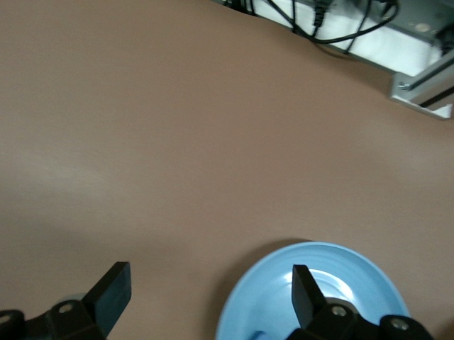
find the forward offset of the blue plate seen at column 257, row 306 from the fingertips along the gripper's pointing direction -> The remaining forward travel before the fingers are even with the blue plate seen at column 257, row 306 is 107 mm.
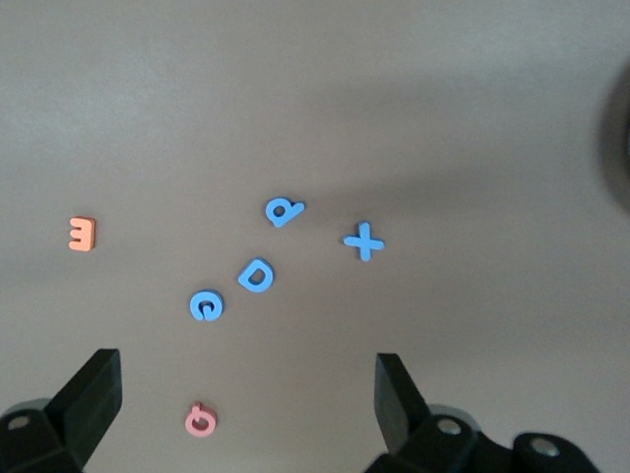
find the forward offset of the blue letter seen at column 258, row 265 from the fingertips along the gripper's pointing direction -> The remaining forward travel before the fingers are even with the blue letter seen at column 258, row 265 is 257 mm.
